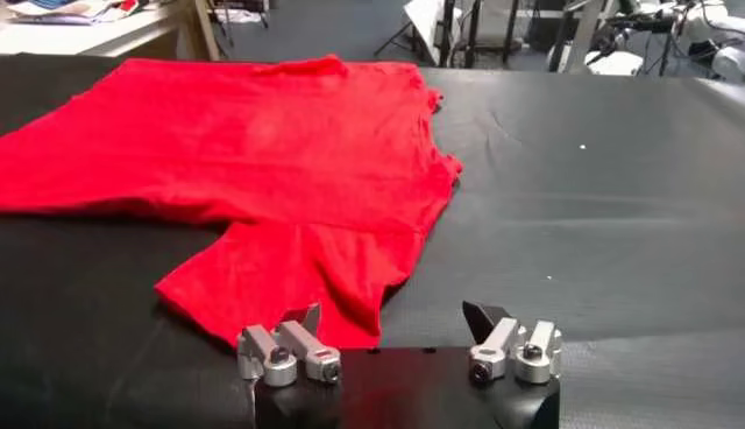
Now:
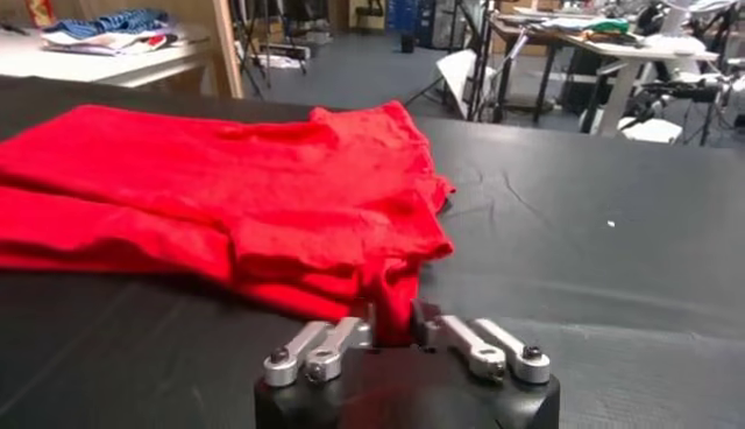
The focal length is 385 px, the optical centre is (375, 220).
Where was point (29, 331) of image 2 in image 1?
[154, 262]
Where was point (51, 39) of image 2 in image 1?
[19, 10]
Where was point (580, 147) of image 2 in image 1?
[552, 85]
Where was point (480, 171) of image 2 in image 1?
[472, 113]
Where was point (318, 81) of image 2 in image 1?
[280, 34]
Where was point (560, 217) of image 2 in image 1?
[542, 145]
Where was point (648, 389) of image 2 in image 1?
[612, 255]
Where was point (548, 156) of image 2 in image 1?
[528, 95]
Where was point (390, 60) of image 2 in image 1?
[353, 6]
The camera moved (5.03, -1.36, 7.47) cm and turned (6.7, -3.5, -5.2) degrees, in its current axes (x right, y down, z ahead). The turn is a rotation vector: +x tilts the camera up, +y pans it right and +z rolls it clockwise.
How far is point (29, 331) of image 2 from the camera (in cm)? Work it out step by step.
Match in image 1: (154, 262)
Lens distortion: small
Corrected for the turn = (154, 262) rotated by (-6.7, 3.5, 5.2) degrees = (176, 287)
Disparity in x = 176 - 29 = 147 px
Pixels from centre = 176 - 375 = -199 px
Depth = (focal length × move right - pixels from centre × move ahead) / disparity = (385 × 5.03 - (-199) × 7.47) / 147 = (1936.55 - (-1486.53)) / 147 = 3423.08 / 147 = 23.3 cm
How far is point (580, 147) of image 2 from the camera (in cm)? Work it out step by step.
Match in image 1: (552, 85)
Lens distortion: small
Corrected for the turn = (552, 85) rotated by (-6.7, 3.5, 5.2) degrees = (585, 148)
Disparity in x = 585 - 580 = 5 px, too small to triangulate
Depth by eye ≈ 49.7 cm
